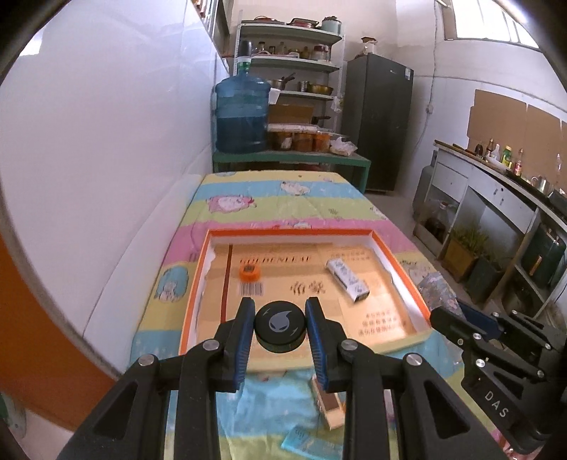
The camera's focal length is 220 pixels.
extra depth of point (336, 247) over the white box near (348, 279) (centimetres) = 8.8
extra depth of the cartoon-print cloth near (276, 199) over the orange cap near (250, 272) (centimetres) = 25.1
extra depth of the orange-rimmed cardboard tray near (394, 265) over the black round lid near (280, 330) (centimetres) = 20.9
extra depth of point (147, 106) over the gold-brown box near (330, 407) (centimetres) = 8.3
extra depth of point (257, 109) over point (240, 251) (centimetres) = 52.0
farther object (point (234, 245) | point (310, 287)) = point (234, 245)
